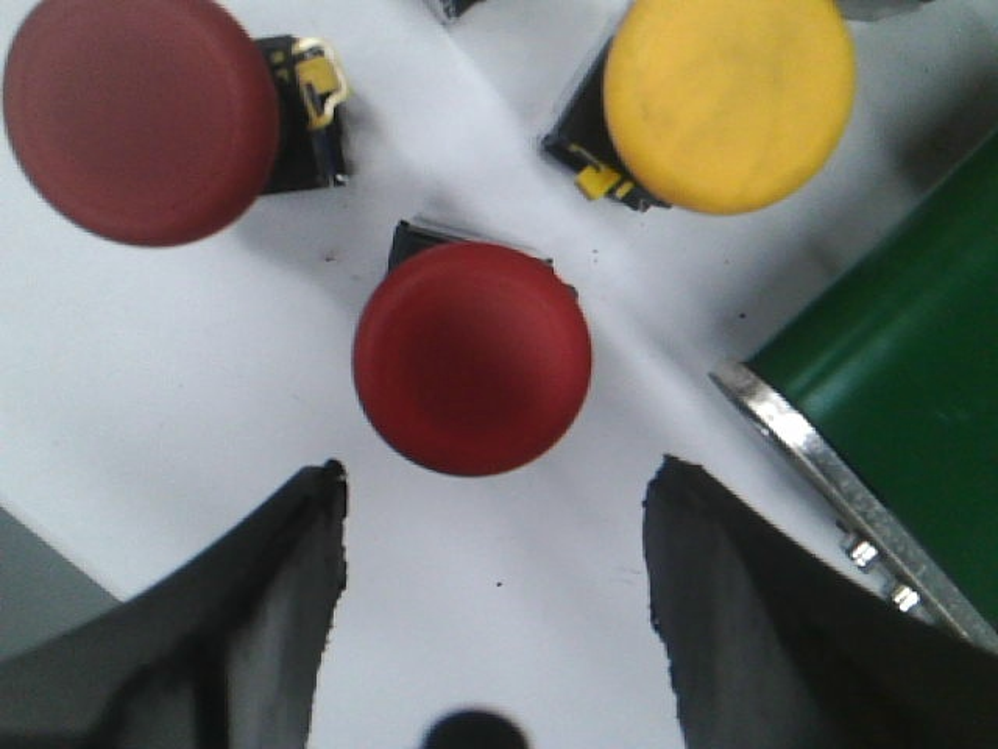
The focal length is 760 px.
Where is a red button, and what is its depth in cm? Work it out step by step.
Pixel: (471, 356)
Opposite edges: (359, 323), (585, 395)
Span in the image = sqrt((585 - 359)^2 + (395 - 323)^2) = 237 px
Actual span ≈ 3.8 cm
Distance = focal length * actual span / span in the image = 760 * 3.8 / 237 = 12.2 cm
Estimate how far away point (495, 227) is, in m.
0.19
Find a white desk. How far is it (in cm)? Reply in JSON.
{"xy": [189, 406], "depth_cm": 19.4}
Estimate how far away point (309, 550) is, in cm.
10.1
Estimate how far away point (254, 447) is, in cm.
19.7
